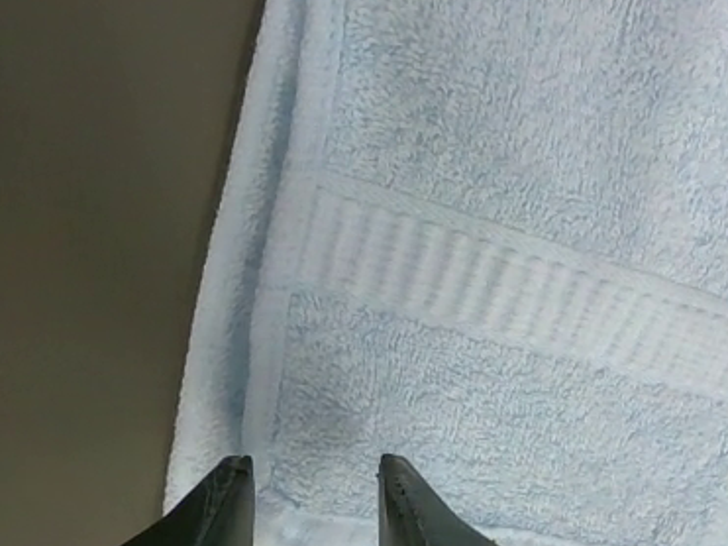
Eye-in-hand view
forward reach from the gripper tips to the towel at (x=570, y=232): 0.048 meters
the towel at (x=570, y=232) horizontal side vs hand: Right
